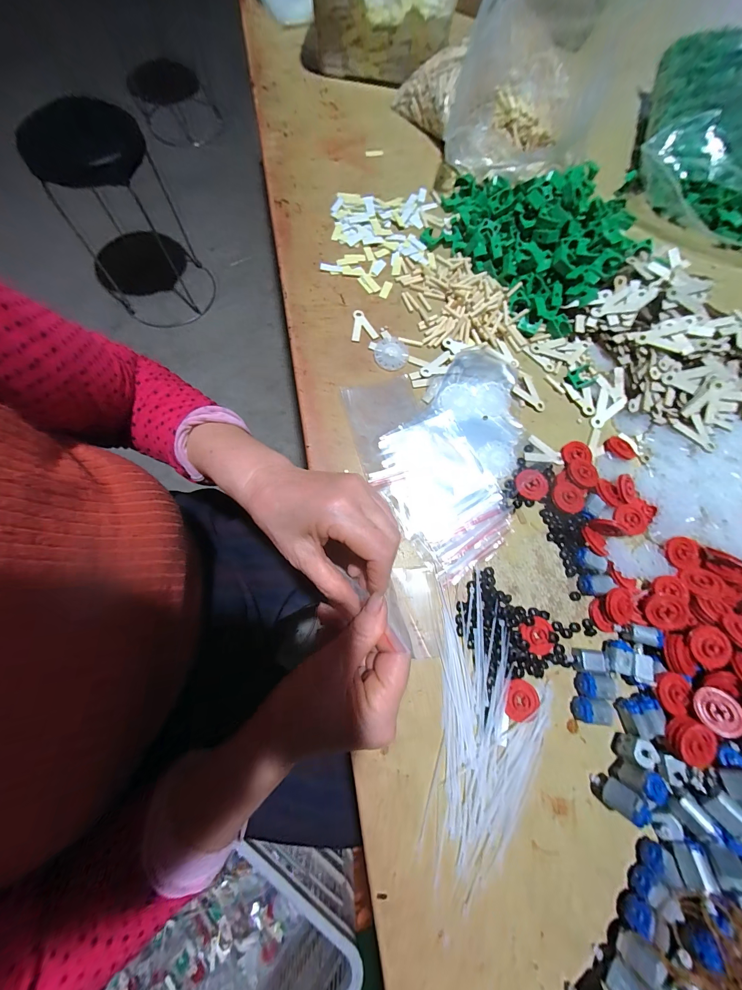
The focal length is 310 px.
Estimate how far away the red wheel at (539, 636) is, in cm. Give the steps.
Opposite edges: (532, 616), (551, 653)
True size: about 3.8 cm
Size in the image = sqrt((551 - 532)^2 + (653 - 616)^2) = 42 px
Depth = focal length * true size / size in the image = 310 * 3.8 / 42 = 28.0 cm
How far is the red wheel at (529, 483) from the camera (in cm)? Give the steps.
Opposite edges: (514, 484), (548, 484)
True size: about 3.6 cm
Size in the image = 548 - 514 = 34 px
Depth = focal length * true size / size in the image = 310 * 3.6 / 34 = 32.8 cm
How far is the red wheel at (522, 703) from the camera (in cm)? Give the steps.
Opposite edges: (521, 678), (521, 722)
True size: about 3.9 cm
Size in the image = 722 - 678 = 44 px
Depth = focal length * true size / size in the image = 310 * 3.9 / 44 = 27.5 cm
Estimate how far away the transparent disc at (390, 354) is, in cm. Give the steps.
Opposite edges: (389, 336), (389, 372)
True size: about 4.2 cm
Size in the image = 372 - 336 = 36 px
Depth = focal length * true size / size in the image = 310 * 4.2 / 36 = 36.2 cm
